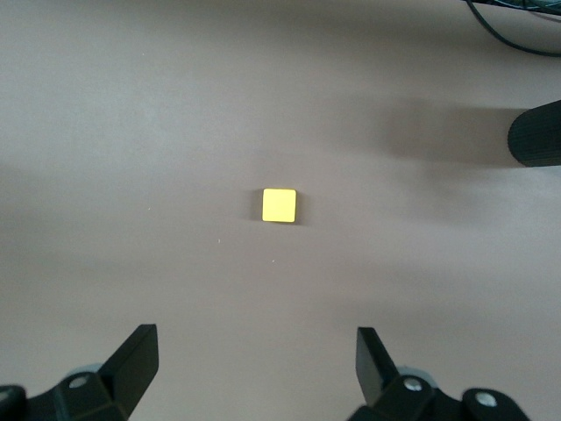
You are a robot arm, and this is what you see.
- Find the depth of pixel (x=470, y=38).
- 54.2 centimeters
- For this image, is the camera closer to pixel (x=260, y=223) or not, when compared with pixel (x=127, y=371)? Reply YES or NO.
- NO
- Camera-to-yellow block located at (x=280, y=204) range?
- 52.3 centimeters
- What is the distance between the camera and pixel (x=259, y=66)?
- 55.1 centimeters
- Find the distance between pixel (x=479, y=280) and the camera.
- 58.0 centimeters
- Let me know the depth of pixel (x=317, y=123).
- 55.9 centimeters
